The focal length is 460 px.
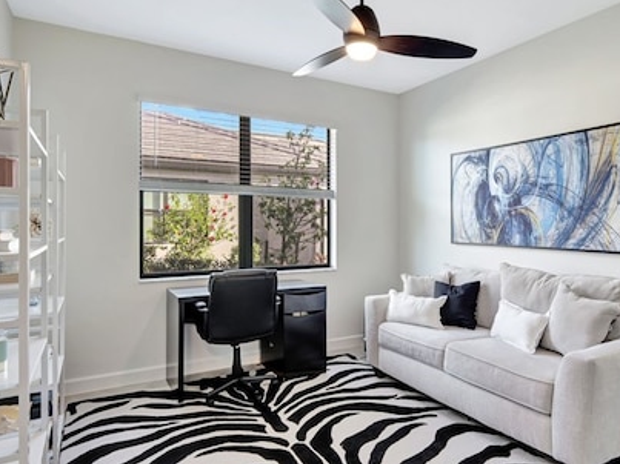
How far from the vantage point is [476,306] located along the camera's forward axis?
11.3 feet

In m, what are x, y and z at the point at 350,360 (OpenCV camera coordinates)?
(0.38, 1.17, 4.21)

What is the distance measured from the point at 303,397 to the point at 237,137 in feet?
7.55

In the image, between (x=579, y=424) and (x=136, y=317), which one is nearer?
(x=579, y=424)

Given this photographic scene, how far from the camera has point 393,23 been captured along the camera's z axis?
316 cm

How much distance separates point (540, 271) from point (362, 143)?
227 cm

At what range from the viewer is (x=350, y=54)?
238 centimetres

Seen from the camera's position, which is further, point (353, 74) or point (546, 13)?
point (353, 74)

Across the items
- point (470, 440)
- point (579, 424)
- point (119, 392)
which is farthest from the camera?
point (119, 392)

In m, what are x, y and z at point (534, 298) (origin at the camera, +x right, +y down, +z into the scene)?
(1.50, 0.45, 2.94)

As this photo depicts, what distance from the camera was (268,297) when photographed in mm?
3469

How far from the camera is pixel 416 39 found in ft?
7.67

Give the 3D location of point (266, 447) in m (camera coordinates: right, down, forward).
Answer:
(-0.23, 1.22, 2.67)

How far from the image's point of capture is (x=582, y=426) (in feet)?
6.75

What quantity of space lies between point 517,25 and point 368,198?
85.5 inches

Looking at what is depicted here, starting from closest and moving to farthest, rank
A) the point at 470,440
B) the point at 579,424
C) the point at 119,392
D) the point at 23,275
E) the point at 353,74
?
the point at 23,275, the point at 579,424, the point at 470,440, the point at 119,392, the point at 353,74

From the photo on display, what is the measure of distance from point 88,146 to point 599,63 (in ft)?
12.1

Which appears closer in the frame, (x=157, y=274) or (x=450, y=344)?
(x=450, y=344)

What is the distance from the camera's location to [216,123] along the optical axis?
4156 millimetres

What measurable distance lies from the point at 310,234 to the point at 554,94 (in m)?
2.51

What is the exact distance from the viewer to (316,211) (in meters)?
4.64

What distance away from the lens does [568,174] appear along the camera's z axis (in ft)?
9.90

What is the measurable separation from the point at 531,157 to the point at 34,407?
11.5ft
